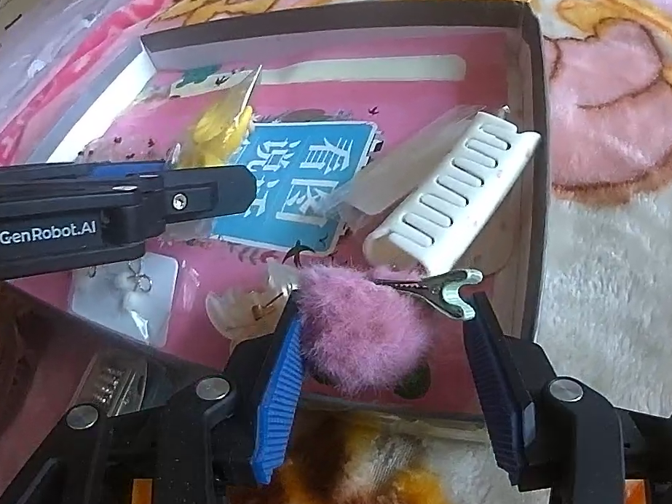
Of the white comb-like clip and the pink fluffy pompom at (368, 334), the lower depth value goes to the pink fluffy pompom.
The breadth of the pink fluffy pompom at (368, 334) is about 3.0 centimetres.
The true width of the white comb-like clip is 2.5 centimetres.
